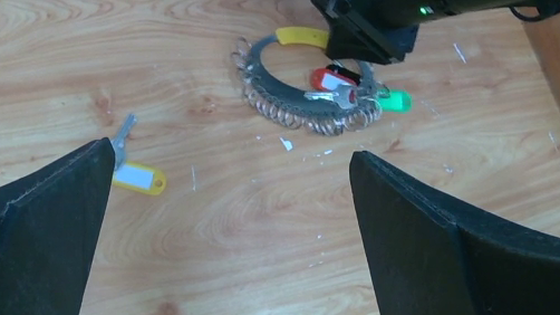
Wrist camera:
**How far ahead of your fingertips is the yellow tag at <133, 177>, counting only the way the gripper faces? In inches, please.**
About 3.9 inches along the axis.

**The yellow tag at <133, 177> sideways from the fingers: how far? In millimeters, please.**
Something like 83 millimeters left.

